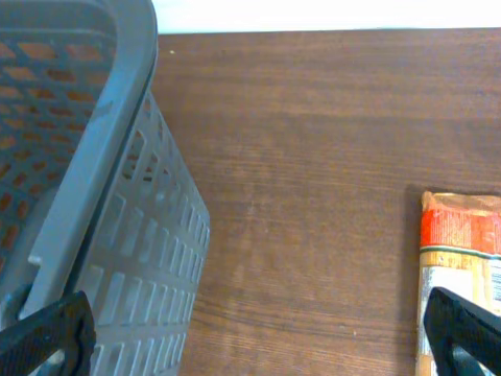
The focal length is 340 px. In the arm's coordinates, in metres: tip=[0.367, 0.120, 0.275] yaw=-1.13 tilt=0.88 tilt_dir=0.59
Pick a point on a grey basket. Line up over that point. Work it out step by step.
Grey basket: at (66, 209)
Spot straight below the gripper: (305, 330)
Error right in the image ≈ -0.071 m
Error up in the image ≈ 0.033 m
Image right, in the arm's axes = (cos(yaw), sin(yaw)) = (cos(-1.13), sin(-1.13)) = (0.427, -0.904)
Image up, in the arm's axes = (-sin(yaw), cos(yaw)) = (0.904, 0.427)
Move = error right × image right + error up × image up = -0.071 × (0.427, -0.904) + 0.033 × (0.904, 0.427) = (0.000, 0.078) m
Goal = tip + move = (0.367, 0.120) + (0.000, 0.078) = (0.367, 0.198) m
Length of the move = √(0.000² + 0.078²) = 0.078 m
Lined up before the move (within 0.02 m)? 0.078 ≥ 0.02, so no
